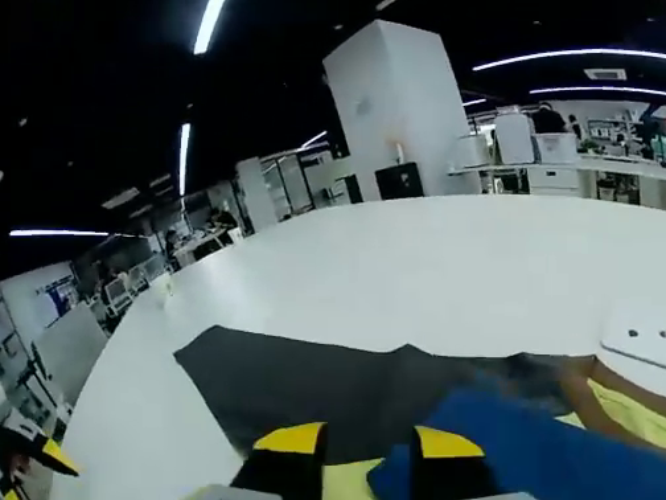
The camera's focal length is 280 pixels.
3D dist the spot at (238,455) to the spot at (563,410) ... 8.2 inches
the spot at (278,277) depth from viewpoint ... 21.6 inches
sensor-to-spot at (563,410) distance ... 3.6 inches
closer one (the spot at (238,455), the spot at (204,271)) ... the spot at (238,455)
the spot at (418,322) camera depth ... 9.8 inches
